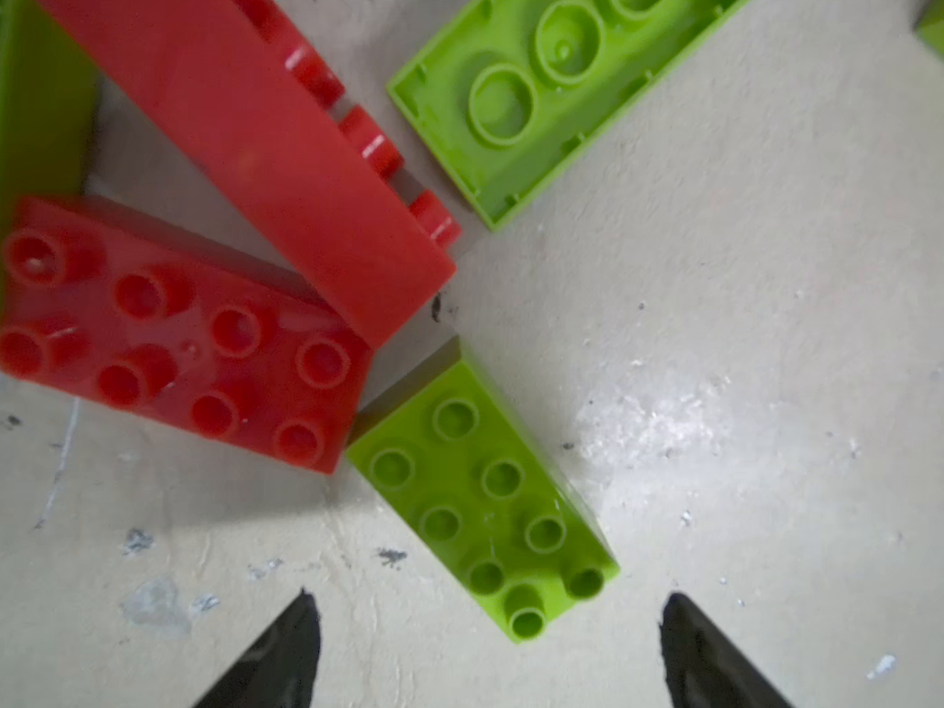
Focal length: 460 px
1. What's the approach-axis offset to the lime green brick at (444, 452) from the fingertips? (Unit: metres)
0.018 m
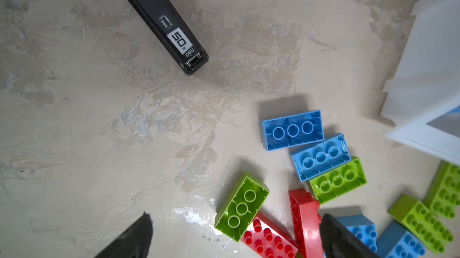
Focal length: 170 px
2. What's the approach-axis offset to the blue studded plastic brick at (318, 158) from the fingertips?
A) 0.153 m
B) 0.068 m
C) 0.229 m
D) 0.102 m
D)
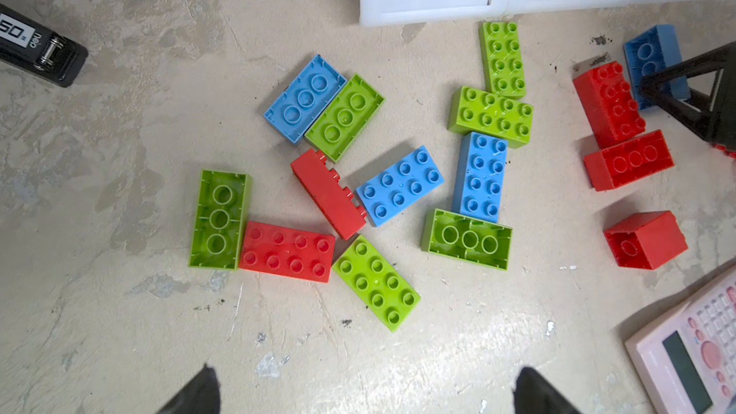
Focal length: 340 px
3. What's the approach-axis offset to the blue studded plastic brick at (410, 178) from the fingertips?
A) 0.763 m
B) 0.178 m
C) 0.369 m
B)
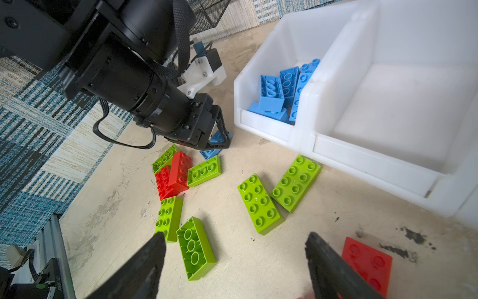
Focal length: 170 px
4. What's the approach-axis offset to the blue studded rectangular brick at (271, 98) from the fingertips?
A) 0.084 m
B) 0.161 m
B)
